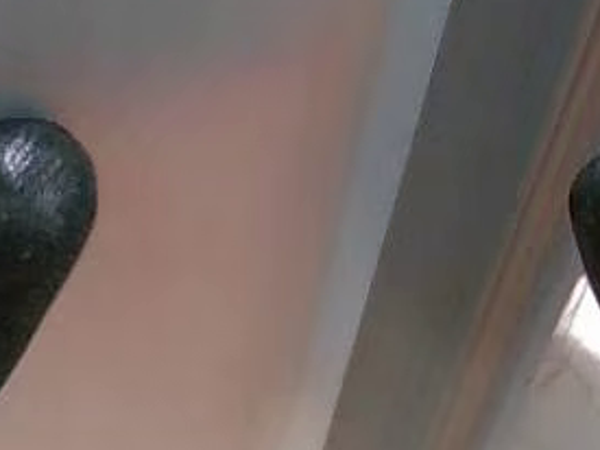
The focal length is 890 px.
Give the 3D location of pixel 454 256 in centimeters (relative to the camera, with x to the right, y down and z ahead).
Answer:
(2.3, 0.5, 13.9)

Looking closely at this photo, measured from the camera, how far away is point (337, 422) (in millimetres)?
168

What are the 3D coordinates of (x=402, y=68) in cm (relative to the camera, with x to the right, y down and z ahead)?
(1.3, -2.1, 11.7)

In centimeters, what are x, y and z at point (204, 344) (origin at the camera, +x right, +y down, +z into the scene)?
(-1.5, 1.8, 14.0)

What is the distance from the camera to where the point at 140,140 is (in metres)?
0.11

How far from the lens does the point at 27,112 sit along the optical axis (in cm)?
10.1

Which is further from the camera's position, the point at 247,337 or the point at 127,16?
the point at 247,337

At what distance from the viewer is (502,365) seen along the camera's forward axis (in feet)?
0.51

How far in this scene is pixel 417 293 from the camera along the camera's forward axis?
0.14 metres

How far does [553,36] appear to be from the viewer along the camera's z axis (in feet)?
0.38

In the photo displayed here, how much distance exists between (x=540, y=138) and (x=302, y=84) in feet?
0.12

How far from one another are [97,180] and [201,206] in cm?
1.6

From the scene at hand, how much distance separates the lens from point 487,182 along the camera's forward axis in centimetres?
13.0

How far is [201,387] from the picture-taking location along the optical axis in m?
0.15

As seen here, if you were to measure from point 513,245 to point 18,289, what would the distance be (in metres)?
0.08

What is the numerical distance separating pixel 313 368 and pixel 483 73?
6.1cm

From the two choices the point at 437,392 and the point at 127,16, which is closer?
the point at 127,16

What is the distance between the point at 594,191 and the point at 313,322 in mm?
59

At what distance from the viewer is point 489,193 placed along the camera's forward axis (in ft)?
0.43

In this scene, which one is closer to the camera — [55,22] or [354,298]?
[55,22]
